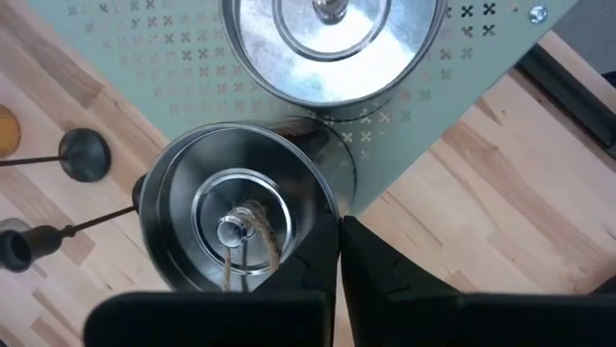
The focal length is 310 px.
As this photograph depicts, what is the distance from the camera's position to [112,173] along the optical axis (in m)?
0.39

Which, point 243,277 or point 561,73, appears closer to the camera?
point 243,277

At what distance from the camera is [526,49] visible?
0.17m

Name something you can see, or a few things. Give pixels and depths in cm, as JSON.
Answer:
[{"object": "silvery jar-like holder", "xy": [236, 226], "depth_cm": 11.5}]

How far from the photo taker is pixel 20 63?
38.6 cm

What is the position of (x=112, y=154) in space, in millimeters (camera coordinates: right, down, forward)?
(-243, -26, 384)

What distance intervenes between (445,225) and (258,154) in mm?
278

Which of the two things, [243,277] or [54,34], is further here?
[54,34]

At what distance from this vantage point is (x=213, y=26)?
0.20 meters

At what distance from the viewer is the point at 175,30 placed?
198 millimetres

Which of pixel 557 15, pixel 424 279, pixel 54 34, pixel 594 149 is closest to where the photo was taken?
pixel 424 279

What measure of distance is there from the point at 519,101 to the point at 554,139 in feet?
0.17

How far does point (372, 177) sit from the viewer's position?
0.19 meters

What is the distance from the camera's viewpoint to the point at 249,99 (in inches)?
7.77

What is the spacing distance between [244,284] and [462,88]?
0.16 metres

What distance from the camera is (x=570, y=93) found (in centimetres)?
28.6

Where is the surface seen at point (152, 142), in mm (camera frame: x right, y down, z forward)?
(-187, -40, 373)

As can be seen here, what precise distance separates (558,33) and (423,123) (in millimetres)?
269
